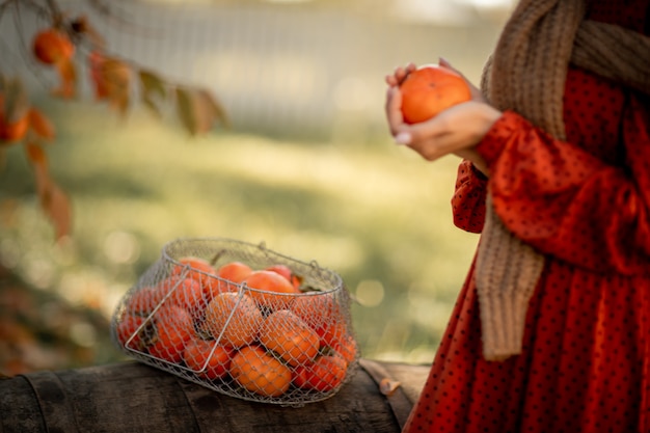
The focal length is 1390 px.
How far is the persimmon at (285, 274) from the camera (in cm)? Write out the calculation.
Opposite edges: (267, 267), (300, 290)
True size ≈ 5.1 cm
Size in the image = √((300 − 267)² + (290 − 267)²) = 40 px
Distance = focal length × true size / size in the image = 1390 × 5.1 / 40 = 177.2 cm
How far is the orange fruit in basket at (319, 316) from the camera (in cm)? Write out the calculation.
Opposite edges: (300, 295), (339, 341)
True size ≈ 7.4 cm
Size in the image = √((339 − 300)² + (341 − 295)²) = 60 px
Distance = focal length × true size / size in the image = 1390 × 7.4 / 60 = 171.4 cm
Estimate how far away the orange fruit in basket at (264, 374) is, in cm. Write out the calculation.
Opposite edges: (234, 355), (285, 391)
True size ≈ 7.5 cm
Size in the image = √((285 − 234)² + (391 − 355)²) = 62 px
Distance = focal length × true size / size in the image = 1390 × 7.5 / 62 = 168.1 cm
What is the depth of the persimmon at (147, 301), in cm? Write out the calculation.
Opposite edges: (157, 287), (131, 313)
True size ≈ 4.6 cm
Size in the image = √((157 − 131)² + (313 − 287)²) = 37 px
Distance = focal length × true size / size in the image = 1390 × 4.6 / 37 = 172.8 cm
